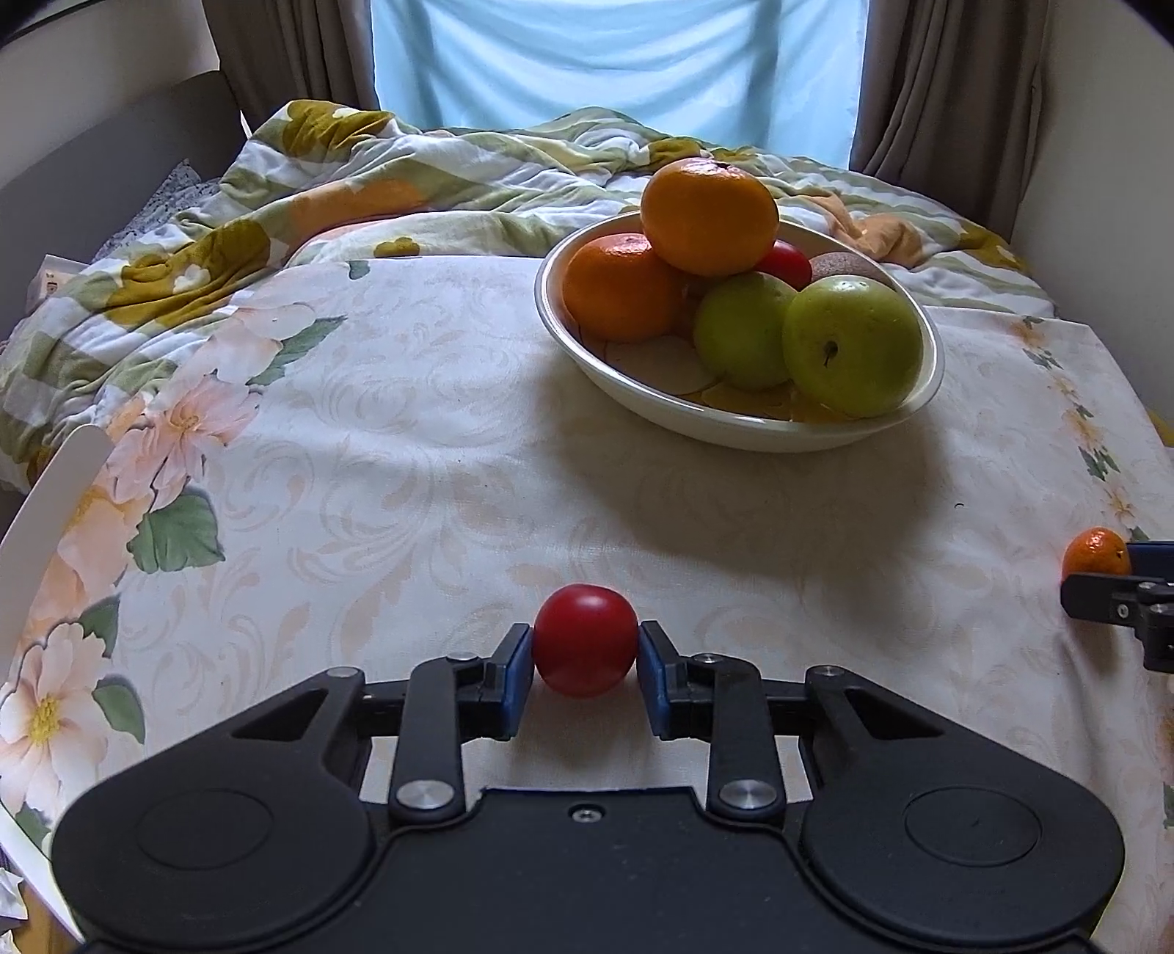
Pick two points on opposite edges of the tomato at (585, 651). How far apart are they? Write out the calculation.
True span ≈ 3.1 cm
Endpoints: (585, 584), (585, 697)
Span in the image = 697 − 584 = 113 px
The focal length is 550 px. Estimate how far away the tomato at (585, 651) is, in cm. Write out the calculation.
Depth = focal length × true span ÷ span in the image = 550 × 3.1 ÷ 113 = 15.1 cm
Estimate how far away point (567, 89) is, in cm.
113.2
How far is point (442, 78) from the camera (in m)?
1.129
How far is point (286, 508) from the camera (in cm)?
20.5
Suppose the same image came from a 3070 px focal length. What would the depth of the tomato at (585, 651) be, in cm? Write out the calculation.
Depth = focal length × true span ÷ span in the image = 3070 × 3.1 ÷ 113 = 84.2 cm
